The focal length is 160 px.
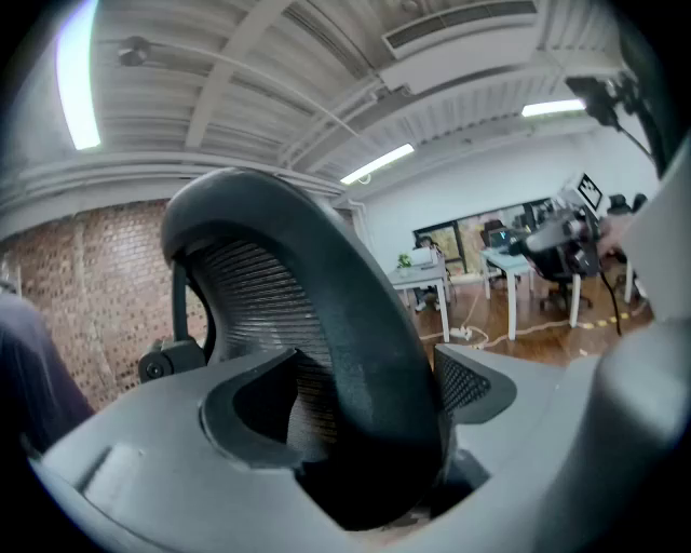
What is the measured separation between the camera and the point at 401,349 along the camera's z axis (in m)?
0.072

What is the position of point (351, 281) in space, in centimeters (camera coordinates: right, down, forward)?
(0.2, 0.4, 7.6)

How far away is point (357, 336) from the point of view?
0.075 m

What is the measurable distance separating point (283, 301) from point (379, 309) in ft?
0.203

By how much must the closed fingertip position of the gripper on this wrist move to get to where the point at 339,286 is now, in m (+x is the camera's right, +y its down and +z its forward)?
(-0.012, -0.047, -0.032)

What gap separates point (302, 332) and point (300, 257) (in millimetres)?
48

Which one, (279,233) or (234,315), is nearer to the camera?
(279,233)

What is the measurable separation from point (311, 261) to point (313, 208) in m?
0.027

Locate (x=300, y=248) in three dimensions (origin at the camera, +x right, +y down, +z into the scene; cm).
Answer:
(-2.4, -1.2, 8.2)

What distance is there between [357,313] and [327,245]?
36mm

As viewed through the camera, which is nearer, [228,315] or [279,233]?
[279,233]

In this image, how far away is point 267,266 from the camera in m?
0.098

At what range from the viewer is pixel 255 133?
6.417 ft

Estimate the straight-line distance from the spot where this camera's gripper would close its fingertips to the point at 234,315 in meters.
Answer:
0.101

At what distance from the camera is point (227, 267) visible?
0.106 m

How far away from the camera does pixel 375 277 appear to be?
0.074 metres

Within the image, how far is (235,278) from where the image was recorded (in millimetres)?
106

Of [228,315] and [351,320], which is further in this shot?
[228,315]

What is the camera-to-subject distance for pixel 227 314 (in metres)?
0.116

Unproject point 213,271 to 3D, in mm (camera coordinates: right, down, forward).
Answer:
(-109, -1, 110)

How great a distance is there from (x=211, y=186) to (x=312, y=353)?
0.413ft

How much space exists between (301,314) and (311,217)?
58 mm

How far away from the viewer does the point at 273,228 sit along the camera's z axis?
0.082 m
